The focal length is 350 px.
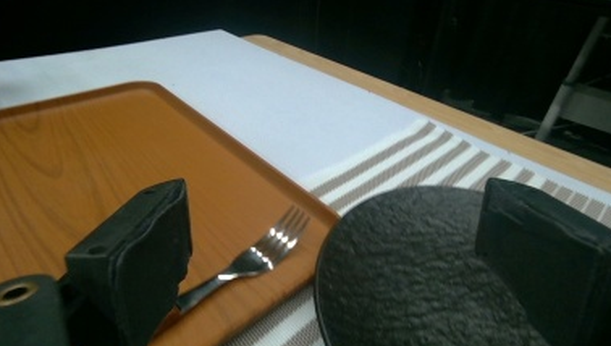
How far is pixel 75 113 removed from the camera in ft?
1.318

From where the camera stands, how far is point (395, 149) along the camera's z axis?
379mm

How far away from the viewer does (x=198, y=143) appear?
0.364 metres

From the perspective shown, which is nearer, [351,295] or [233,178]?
[351,295]

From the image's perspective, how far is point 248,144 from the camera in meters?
0.374

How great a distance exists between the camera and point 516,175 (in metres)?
0.348

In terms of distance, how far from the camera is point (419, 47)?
5.377ft

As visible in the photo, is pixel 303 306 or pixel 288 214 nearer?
pixel 303 306

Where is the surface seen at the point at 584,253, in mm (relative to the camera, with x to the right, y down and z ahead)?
(50, 14, 63)

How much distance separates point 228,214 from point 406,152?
200 mm

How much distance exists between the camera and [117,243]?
0.206 feet

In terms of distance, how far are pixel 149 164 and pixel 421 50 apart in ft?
5.209

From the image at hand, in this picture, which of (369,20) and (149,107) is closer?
(149,107)

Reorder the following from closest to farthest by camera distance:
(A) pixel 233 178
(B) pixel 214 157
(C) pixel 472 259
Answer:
(C) pixel 472 259, (A) pixel 233 178, (B) pixel 214 157

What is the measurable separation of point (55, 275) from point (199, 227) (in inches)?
3.76

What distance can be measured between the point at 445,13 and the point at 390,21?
0.862 ft

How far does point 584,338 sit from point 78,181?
34.7 cm

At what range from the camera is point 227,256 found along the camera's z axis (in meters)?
0.246

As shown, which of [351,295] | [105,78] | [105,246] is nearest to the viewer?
[105,246]

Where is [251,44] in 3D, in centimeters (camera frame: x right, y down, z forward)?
(-10.2, -24.3, 66.3)

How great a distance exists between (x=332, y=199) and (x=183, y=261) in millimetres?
226

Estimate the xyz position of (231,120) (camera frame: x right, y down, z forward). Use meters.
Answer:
(-0.087, -0.062, 0.415)

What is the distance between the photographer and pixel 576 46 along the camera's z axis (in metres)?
1.415
